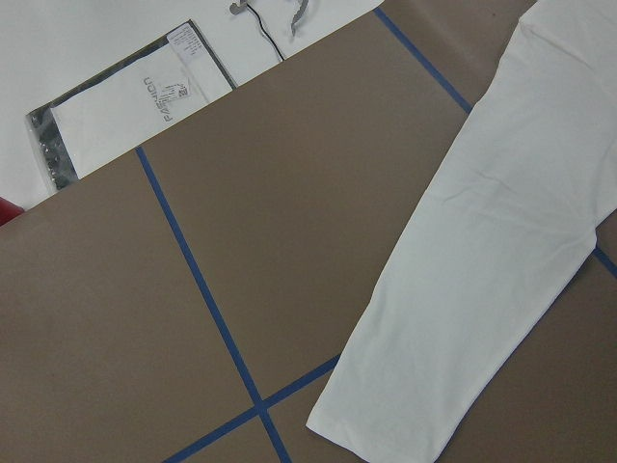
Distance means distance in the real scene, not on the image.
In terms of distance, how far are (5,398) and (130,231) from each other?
0.248 m

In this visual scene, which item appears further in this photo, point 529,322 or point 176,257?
point 176,257

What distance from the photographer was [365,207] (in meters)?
0.550

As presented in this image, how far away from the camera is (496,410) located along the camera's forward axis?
0.450 m

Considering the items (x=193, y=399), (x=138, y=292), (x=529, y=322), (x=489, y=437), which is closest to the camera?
(x=489, y=437)

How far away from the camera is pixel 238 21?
832 mm

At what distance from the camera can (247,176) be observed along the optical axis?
594 mm

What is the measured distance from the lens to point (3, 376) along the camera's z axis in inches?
21.73

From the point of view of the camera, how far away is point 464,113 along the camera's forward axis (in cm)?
57.3

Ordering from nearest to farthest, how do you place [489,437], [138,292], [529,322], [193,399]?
[489,437], [529,322], [193,399], [138,292]

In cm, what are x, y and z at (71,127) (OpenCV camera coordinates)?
(-42.6, -19.1, 80.4)

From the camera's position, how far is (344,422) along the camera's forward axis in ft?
1.541

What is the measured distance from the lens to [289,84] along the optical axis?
25.05 inches

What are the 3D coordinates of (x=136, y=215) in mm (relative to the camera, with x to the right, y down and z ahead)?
(-231, -25, 600)

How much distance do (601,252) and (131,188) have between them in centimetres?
58.2

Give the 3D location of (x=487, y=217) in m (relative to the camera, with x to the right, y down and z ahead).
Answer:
(0.206, -0.019, 0.519)

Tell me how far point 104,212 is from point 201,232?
0.480ft

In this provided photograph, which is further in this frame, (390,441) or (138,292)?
(138,292)

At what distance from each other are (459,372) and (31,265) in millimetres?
555

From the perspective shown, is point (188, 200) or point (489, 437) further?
point (188, 200)

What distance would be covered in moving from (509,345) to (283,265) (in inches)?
10.35

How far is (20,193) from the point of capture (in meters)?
0.762

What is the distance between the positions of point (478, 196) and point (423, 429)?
0.879 feet
